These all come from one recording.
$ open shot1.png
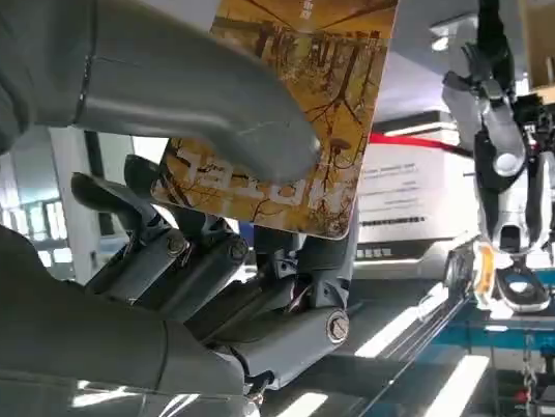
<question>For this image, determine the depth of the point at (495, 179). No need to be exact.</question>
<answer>around 5 ft</answer>
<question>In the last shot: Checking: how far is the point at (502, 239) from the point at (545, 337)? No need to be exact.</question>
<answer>around 9 ft</answer>
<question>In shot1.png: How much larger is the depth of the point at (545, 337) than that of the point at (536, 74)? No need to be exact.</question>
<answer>around 5 ft</answer>
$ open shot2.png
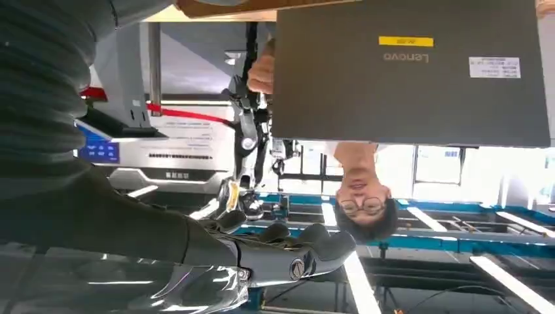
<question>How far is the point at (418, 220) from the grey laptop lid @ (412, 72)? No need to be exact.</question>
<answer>around 18 ft</answer>
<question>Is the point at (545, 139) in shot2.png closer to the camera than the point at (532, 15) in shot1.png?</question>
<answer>yes</answer>
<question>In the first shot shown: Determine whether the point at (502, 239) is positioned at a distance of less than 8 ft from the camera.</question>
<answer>yes</answer>
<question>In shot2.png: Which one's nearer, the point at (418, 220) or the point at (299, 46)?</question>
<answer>the point at (299, 46)</answer>
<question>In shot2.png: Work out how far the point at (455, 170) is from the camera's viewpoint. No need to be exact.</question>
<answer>around 20 ft</answer>
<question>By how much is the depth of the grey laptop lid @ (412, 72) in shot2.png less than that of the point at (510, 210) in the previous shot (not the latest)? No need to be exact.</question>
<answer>4 ft</answer>
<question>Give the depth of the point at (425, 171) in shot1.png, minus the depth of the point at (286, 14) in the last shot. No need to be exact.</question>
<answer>19 ft</answer>
